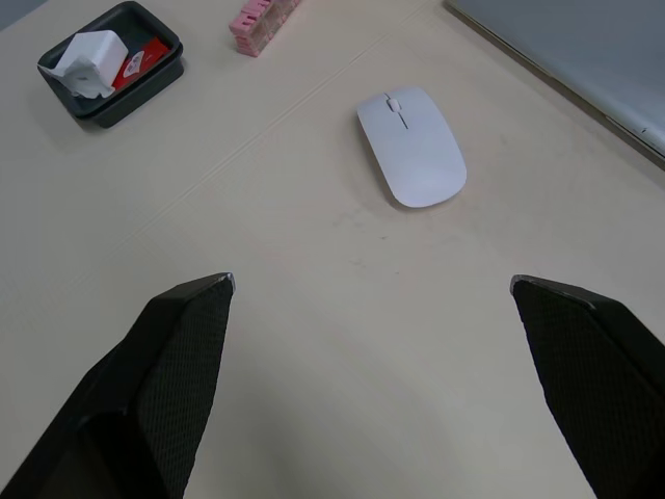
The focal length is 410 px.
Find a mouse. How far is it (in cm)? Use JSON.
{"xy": [413, 146], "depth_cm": 29.2}
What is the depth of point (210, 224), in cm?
31.0
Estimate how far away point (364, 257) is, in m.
0.27
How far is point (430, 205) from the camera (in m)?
0.28
